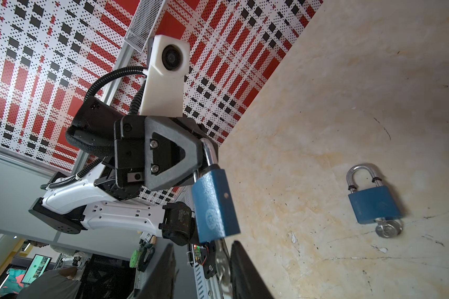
Starting at the camera, which would the arm touch after the longer straight move, the silver key at (222, 261) or the blue padlock at (215, 207)?
Answer: the silver key
Of the silver key at (222, 261) and the blue padlock at (215, 207), is the blue padlock at (215, 207) the one that isn't nearer the camera?
Answer: no
